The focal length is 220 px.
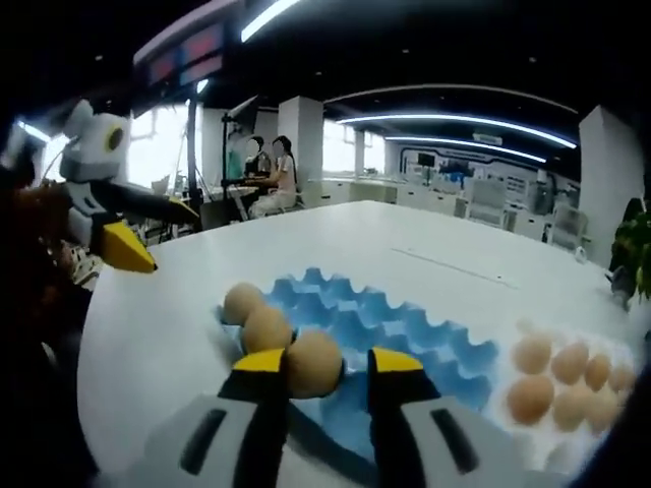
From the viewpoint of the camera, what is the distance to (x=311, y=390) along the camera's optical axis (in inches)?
4.19

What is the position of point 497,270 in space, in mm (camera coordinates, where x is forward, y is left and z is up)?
(334, -346, -39)

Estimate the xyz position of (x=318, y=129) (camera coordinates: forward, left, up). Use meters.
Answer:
(4.118, 0.203, 2.667)

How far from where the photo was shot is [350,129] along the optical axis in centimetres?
532.1

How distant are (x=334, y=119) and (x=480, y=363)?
6115mm

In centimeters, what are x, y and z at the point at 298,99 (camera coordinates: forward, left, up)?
(349.8, 60.1, 309.8)

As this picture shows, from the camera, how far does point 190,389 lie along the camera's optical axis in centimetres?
12.1

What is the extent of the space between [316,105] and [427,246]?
183.16 inches

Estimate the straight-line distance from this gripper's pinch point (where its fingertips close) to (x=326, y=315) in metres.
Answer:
0.070

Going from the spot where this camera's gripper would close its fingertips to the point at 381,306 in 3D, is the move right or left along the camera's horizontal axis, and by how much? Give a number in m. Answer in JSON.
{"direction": "right", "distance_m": 0.044}

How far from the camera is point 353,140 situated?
5.489 metres

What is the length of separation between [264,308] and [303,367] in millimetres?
67

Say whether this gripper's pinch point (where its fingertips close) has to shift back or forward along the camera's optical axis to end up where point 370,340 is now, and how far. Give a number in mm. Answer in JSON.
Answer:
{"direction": "forward", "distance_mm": 37}

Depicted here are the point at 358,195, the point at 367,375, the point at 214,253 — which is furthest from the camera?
the point at 358,195

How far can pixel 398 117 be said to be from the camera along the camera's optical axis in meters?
4.341

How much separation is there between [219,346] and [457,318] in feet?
0.878

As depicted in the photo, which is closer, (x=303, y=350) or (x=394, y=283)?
(x=303, y=350)

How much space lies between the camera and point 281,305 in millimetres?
222

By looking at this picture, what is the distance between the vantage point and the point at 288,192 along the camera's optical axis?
2.265 metres

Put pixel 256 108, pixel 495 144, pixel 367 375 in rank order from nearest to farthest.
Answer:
pixel 367 375, pixel 256 108, pixel 495 144

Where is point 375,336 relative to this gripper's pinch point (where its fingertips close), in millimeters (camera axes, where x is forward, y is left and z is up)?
(37, -28, -15)

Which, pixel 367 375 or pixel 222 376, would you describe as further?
pixel 222 376

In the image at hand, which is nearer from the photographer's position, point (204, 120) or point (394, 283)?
point (394, 283)

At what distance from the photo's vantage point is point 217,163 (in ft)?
12.688

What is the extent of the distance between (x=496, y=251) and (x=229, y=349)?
612 millimetres

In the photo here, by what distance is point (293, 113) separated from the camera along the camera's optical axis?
3.681 metres

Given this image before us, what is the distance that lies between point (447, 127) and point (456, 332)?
21.988ft
